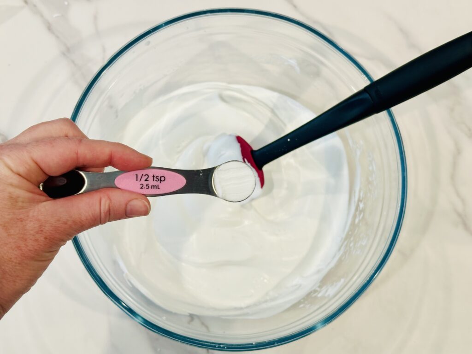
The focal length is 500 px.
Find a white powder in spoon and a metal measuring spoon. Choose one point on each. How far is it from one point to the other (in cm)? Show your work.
White powder in spoon: pixel (234, 181), depth ≈ 35.4 cm
Metal measuring spoon: pixel (160, 181), depth ≈ 33.4 cm
Difference in the image plane ≈ 4.9 cm
Depth difference = 35.4 - 33.4 = 2.0 cm
Total distance = √(difference in the image plane² + depth difference²) = √(4.9² + 2.0²) = 5.3 cm
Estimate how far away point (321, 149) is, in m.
0.424
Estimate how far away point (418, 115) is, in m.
0.424
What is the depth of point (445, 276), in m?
0.405
